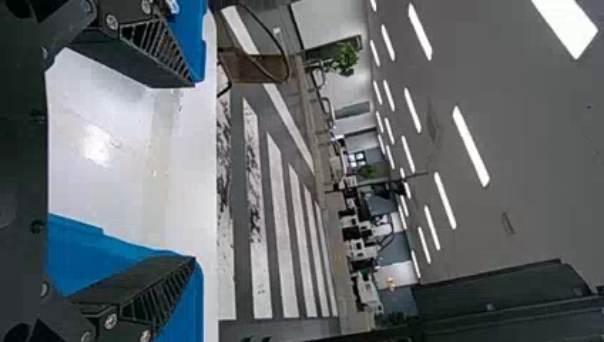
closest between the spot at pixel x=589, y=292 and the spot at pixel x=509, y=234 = spot at pixel x=589, y=292
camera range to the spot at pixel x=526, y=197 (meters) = 3.35
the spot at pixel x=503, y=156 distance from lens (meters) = 3.64
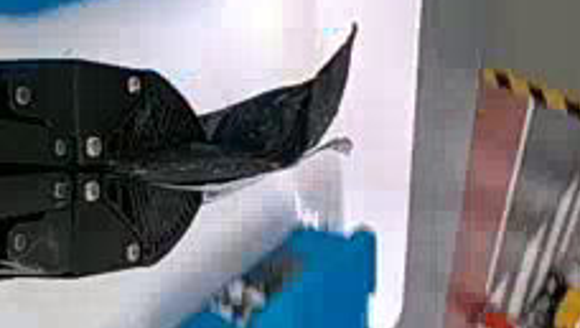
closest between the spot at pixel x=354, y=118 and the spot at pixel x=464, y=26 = spot at pixel x=354, y=118
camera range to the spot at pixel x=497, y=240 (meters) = 4.56
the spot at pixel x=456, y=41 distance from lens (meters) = 2.37
